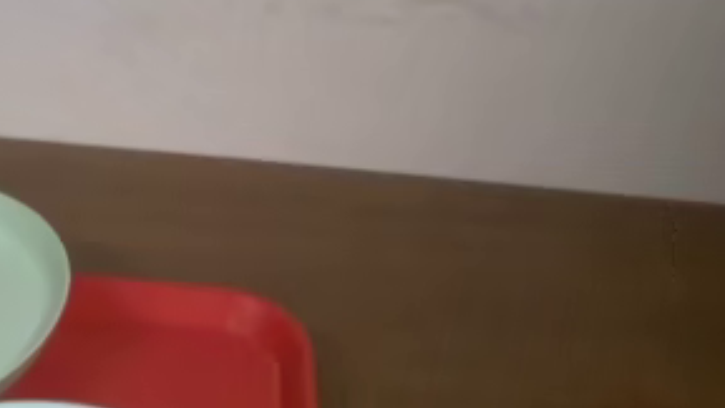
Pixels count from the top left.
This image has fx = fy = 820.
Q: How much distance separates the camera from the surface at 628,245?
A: 0.591 m
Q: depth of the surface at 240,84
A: 0.599 m
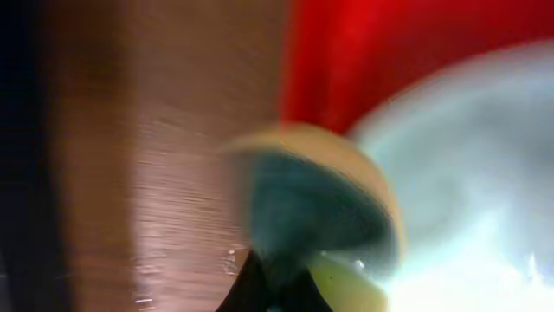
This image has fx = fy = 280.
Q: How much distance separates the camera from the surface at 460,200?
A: 0.114 m
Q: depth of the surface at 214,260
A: 0.145 m
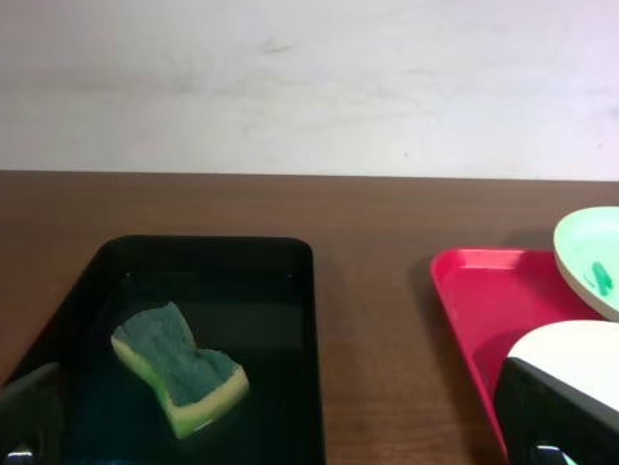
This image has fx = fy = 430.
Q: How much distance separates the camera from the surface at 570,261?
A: 0.406 m
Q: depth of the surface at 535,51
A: 0.546 m
